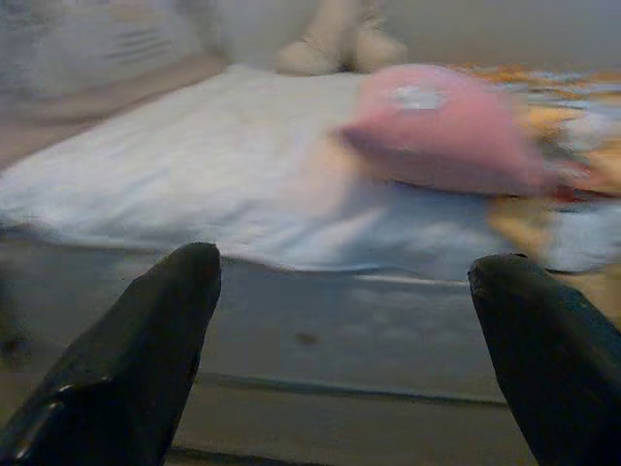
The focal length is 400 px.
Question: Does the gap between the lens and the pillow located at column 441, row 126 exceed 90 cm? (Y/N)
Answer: N

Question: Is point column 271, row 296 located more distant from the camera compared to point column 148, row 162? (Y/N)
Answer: N

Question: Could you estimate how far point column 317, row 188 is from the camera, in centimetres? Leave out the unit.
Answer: 58.5

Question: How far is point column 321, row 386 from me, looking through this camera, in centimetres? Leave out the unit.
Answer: 65.7

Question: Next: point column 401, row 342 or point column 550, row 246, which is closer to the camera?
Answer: point column 550, row 246

